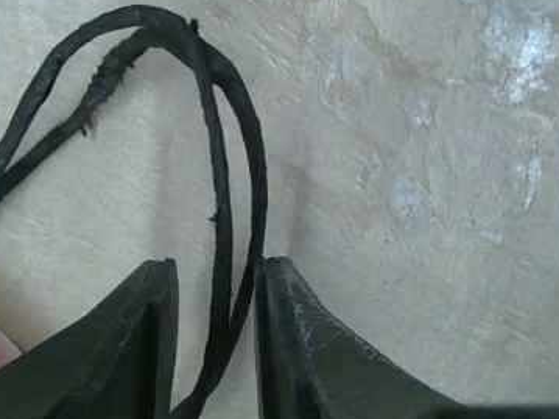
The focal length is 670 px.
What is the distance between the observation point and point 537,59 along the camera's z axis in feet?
0.54

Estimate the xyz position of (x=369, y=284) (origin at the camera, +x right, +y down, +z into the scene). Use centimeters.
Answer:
(2.3, 1.9, 17.3)

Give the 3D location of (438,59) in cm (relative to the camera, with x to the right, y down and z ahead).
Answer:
(3.9, -3.7, 16.6)

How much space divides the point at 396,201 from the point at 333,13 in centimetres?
5.0

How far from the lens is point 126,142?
16.8 cm

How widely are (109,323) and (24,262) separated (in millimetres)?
79

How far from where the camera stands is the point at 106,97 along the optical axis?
16.6 cm

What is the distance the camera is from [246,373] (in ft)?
0.58

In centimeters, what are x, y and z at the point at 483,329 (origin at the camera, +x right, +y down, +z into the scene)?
(5.2, 3.0, 17.5)

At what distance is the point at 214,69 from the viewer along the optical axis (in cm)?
16.3

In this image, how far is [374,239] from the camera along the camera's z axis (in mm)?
172

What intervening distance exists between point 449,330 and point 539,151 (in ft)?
0.17

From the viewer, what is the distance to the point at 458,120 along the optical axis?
168mm

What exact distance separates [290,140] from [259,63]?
21 mm

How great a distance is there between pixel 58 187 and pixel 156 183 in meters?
0.03

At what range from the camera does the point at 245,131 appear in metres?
0.17

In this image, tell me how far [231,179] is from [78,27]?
55mm

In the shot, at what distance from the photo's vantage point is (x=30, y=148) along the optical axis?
16.8 cm
